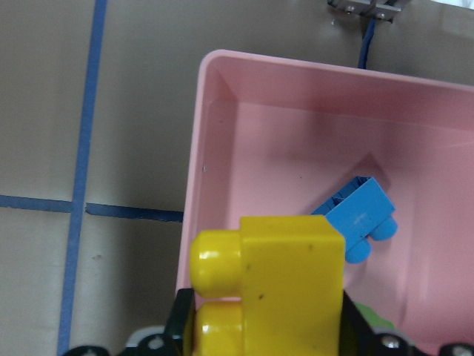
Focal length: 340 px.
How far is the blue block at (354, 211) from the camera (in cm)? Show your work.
Real size ~ 5.5 cm
Opposite edges: (339, 191), (376, 240)
Apparent size = sqrt((376 - 339)**2 + (240 - 191)**2) = 61 px
Distance from the camera = focal length * real size / apparent size = 340 * 5.5 / 61 = 30.7 cm
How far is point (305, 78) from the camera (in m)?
0.243
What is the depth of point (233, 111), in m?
0.316
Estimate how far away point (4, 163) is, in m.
0.296
